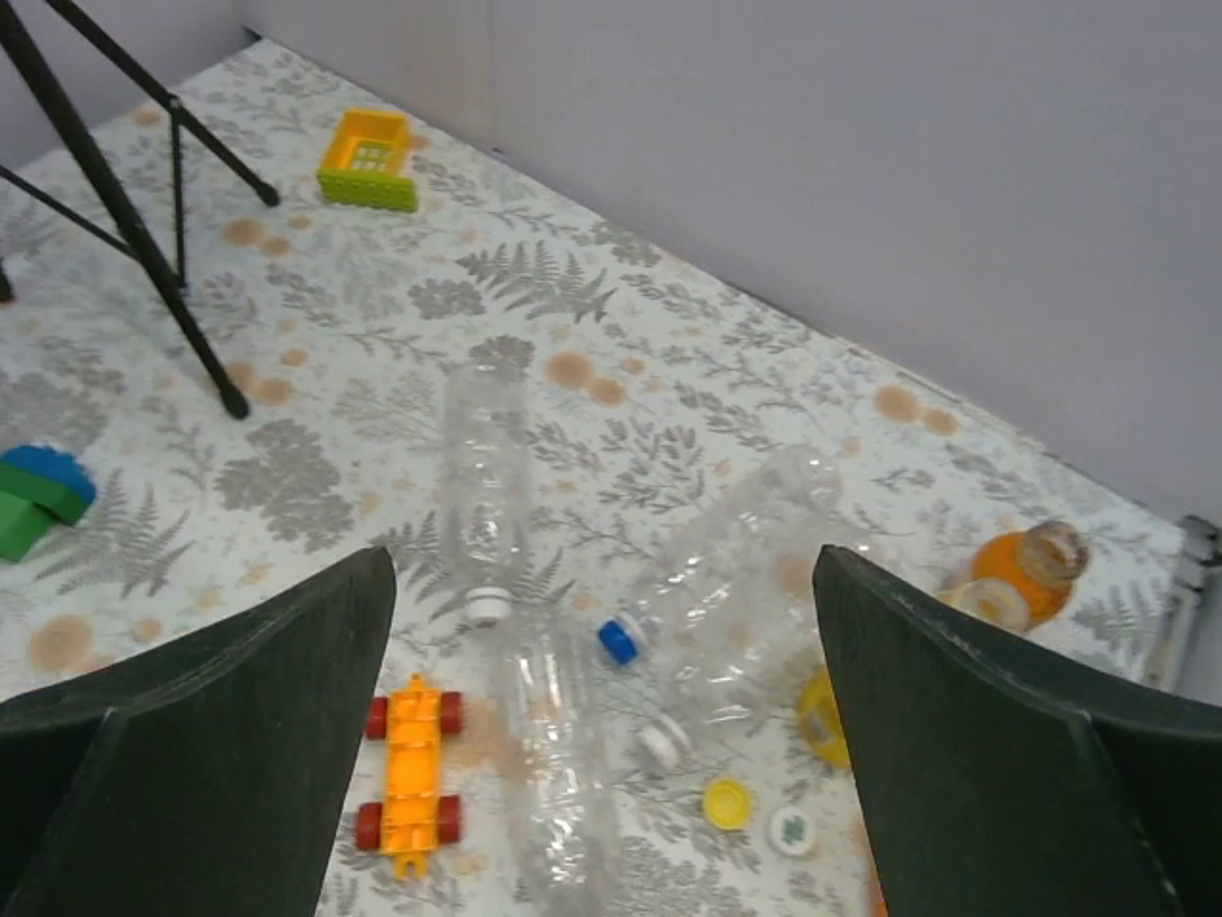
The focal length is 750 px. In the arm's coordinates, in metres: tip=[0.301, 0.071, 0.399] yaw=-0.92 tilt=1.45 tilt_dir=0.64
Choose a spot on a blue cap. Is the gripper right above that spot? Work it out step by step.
Blue cap: at (613, 635)
Going straight down, the gripper lands at: (578, 820)
Gap right in the picture ≈ 0.020 m
Gap up in the picture ≈ 0.114 m
Picture right, in the arm's axes = (cos(yaw), sin(yaw)) = (cos(-0.92), sin(-0.92)) = (0.606, -0.796)
Picture up, in the arm's axes = (-sin(yaw), cos(yaw)) = (0.796, 0.606)
Move = gap right × picture right + gap up × picture up = 0.020 × (0.606, -0.796) + 0.114 × (0.796, 0.606) = (0.103, 0.053) m
Goal = tip + move = (0.301, 0.071) + (0.103, 0.053) = (0.404, 0.124) m
Distance to move = √(0.103² + 0.053²) = 0.116 m
Lined up (within 0.02 m)? 0.116 ≥ 0.02, so no
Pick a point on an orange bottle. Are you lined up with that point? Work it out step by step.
Orange bottle: at (1041, 562)
Going straight down, the gripper lands at: (578, 820)
Gap right in the picture ≈ 0.288 m
Gap up in the picture ≈ 0.143 m
Picture right, in the arm's axes = (cos(yaw), sin(yaw)) = (cos(-0.92), sin(-0.92)) = (0.606, -0.796)
Picture up, in the arm's axes = (-sin(yaw), cos(yaw)) = (0.796, 0.606)
Move = gap right × picture right + gap up × picture up = 0.288 × (0.606, -0.796) + 0.143 × (0.796, 0.606) = (0.288, -0.143) m
Goal = tip + move = (0.301, 0.071) + (0.288, -0.143) = (0.589, -0.072) m
Distance to move = √(0.288² + (-0.143)²) = 0.322 m
Lined up (within 0.02 m)? 0.322 ≥ 0.02, so no
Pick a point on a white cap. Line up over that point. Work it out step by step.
White cap: at (791, 830)
Going straight down, the gripper lands at: (578, 820)
Gap right in the picture ≈ 0.134 m
Gap up in the picture ≈ 0.001 m
Picture right, in the arm's axes = (cos(yaw), sin(yaw)) = (cos(-0.92), sin(-0.92)) = (0.606, -0.796)
Picture up, in the arm's axes = (-sin(yaw), cos(yaw)) = (0.796, 0.606)
Move = gap right × picture right + gap up × picture up = 0.134 × (0.606, -0.796) + 0.001 × (0.796, 0.606) = (0.082, -0.106) m
Goal = tip + move = (0.301, 0.071) + (0.082, -0.106) = (0.383, -0.035) m
Distance to move = √(0.082² + (-0.106)²) = 0.134 m
Lined up before the move (within 0.02 m)? 0.134 ≥ 0.02, so no
